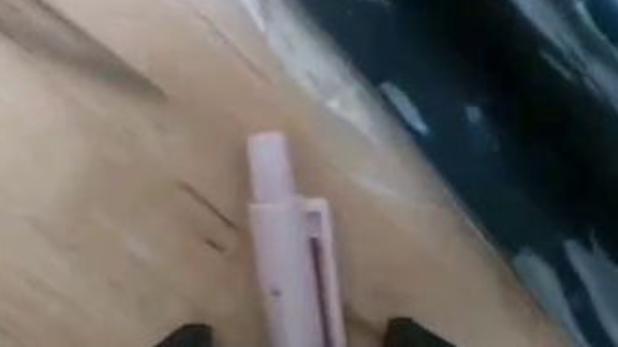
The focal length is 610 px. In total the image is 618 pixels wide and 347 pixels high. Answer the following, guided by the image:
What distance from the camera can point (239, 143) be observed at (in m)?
0.10

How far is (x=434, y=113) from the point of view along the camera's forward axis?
10.5cm

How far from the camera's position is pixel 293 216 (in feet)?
0.34

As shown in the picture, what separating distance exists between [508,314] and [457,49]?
0.05 m

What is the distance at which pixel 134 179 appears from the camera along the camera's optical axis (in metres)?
0.10

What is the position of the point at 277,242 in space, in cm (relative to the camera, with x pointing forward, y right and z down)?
(10.2, -0.6, 1.2)

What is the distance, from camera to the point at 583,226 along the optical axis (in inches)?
4.36

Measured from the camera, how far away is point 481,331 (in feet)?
0.38

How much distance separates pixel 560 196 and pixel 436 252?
22 millimetres

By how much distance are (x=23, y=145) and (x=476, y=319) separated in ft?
0.28

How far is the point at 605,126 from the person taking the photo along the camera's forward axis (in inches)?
4.21

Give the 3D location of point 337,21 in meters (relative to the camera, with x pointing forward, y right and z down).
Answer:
(0.101, 0.004, -0.024)

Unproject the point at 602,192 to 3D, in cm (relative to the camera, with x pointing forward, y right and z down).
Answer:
(11.0, 4.9, 0.4)

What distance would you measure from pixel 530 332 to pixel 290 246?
0.05m

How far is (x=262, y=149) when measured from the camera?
0.10m

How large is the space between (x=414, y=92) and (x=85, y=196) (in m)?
0.06

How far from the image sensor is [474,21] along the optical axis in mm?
103

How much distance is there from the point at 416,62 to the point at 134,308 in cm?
6.3
